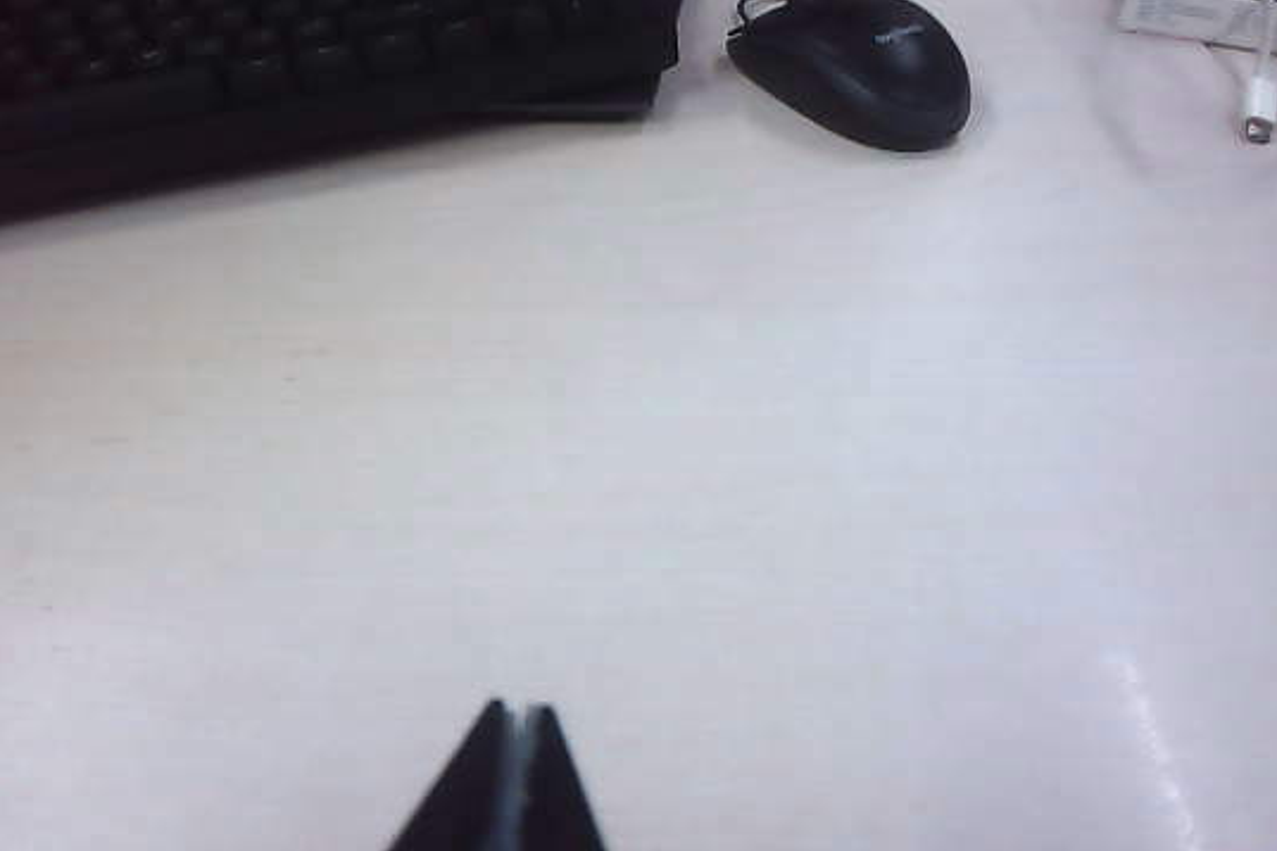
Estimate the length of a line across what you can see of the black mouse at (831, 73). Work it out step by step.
True span ≈ 8.7 cm
Edge pixels: (747, 73), (969, 73)
Span in pixels = 969 − 747 = 222 px
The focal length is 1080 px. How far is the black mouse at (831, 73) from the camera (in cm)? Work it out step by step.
Depth = focal length × true span / span in pixels = 1080 × 8.7 / 222 = 42.3 cm
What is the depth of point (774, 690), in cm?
22.8
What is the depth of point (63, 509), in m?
0.277
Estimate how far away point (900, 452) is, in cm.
27.9
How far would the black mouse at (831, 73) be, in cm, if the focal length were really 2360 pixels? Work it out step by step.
Depth = focal length × true span / span in pixels = 2360 × 8.7 / 222 = 92.5 cm
